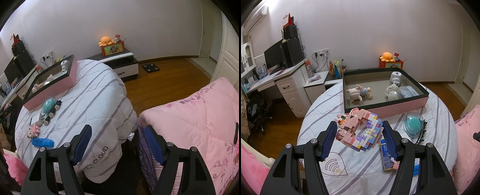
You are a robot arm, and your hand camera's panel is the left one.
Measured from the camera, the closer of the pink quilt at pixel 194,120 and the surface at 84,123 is the surface at 84,123.
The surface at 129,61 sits one hundred seventeen centimetres from the camera.
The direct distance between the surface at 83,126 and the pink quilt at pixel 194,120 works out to forty-three centimetres.
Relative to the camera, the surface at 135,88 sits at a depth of one hundred twenty-four centimetres.
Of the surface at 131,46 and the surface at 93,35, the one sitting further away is the surface at 131,46.
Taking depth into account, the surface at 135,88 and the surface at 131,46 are seventy-six centimetres apart.
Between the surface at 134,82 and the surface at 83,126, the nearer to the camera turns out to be the surface at 83,126.
